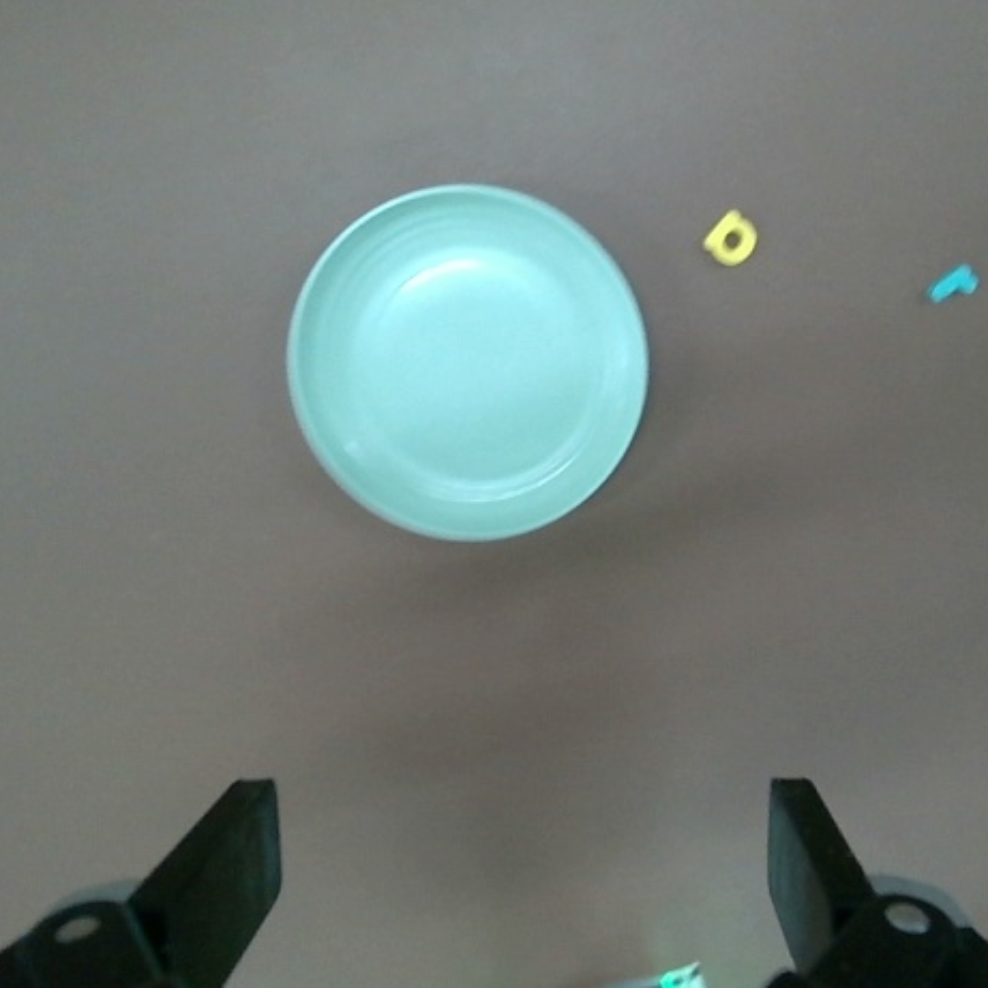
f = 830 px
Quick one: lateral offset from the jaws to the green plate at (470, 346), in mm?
About 52 millimeters to the left, I think.
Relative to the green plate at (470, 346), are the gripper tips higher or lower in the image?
The gripper tips are lower in the image.
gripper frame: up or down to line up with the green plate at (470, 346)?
Move up.
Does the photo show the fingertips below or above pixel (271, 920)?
The fingertips appear above pixel (271, 920) in the photo.
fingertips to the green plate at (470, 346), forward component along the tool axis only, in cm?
Roughly 32.3 centimeters ahead of the tips.
